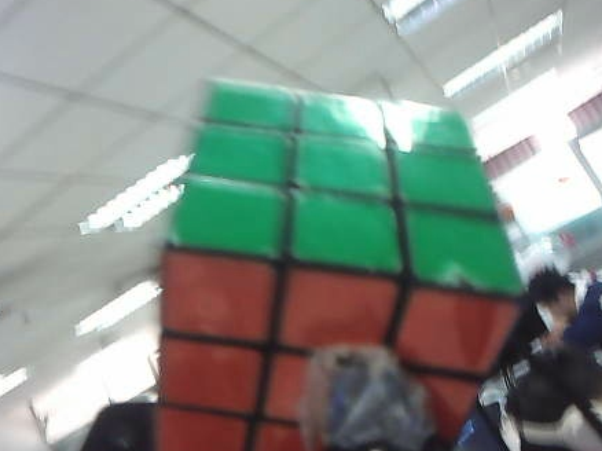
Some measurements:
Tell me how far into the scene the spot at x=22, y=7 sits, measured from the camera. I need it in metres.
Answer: 2.11
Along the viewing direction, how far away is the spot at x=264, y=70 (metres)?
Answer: 3.40
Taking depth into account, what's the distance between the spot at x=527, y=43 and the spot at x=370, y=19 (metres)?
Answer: 2.19
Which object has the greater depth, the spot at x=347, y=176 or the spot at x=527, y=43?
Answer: spot at x=527, y=43
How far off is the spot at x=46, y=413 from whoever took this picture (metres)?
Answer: 6.33
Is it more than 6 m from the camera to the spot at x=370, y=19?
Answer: No.
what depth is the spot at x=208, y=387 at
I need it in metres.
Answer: 0.12
